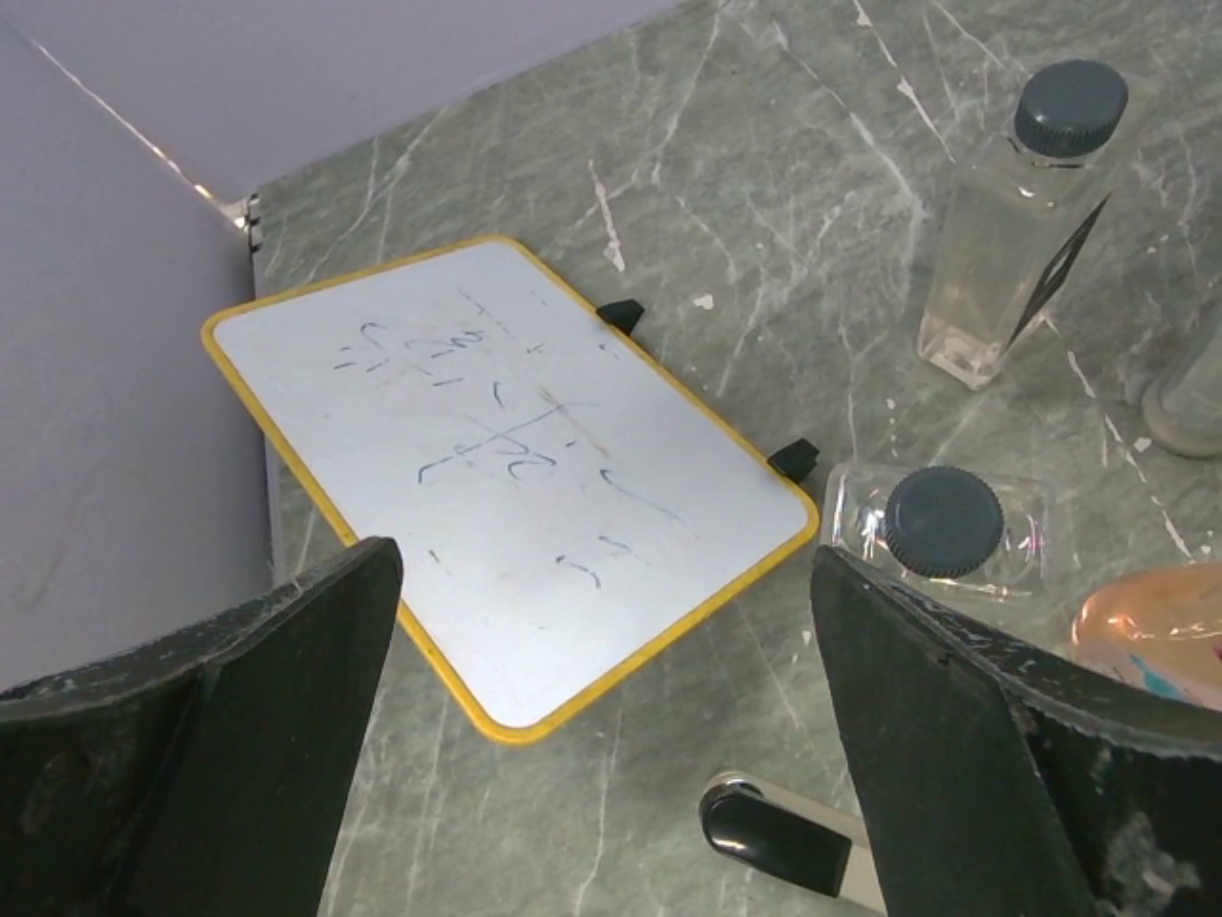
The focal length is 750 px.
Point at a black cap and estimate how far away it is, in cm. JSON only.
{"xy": [1072, 106], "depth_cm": 27.5}
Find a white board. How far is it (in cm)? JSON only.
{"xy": [575, 511], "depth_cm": 36.9}
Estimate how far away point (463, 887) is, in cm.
40.6
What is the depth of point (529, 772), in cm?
41.8
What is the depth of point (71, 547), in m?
0.392
